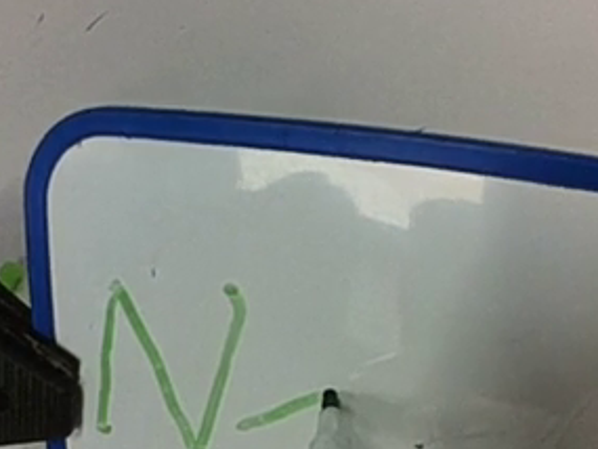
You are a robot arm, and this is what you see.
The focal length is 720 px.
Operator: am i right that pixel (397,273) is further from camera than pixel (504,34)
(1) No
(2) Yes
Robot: (1) No
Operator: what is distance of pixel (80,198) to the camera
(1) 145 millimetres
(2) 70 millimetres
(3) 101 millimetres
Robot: (1) 145 millimetres
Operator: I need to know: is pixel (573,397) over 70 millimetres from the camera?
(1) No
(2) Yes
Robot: (2) Yes
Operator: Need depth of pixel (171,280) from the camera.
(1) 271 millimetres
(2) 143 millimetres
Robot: (2) 143 millimetres
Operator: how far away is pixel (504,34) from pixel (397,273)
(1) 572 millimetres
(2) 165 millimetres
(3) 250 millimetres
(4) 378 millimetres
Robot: (4) 378 millimetres
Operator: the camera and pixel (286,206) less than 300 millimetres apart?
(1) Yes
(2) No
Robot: (1) Yes
